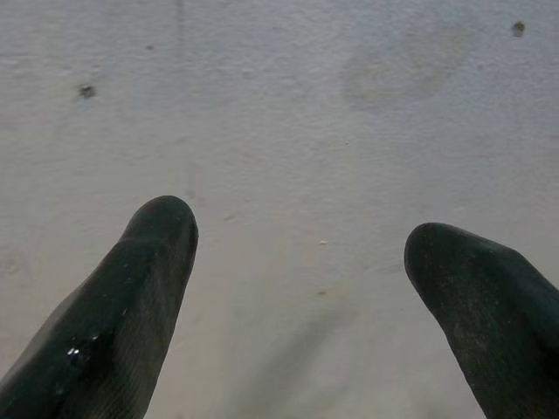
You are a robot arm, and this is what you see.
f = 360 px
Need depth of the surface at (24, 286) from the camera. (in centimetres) around 24.7 centimeters
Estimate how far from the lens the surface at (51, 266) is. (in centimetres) around 24.1 centimeters
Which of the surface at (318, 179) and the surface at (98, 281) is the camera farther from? the surface at (318, 179)
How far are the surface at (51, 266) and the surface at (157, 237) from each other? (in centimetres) around 21.2 centimeters
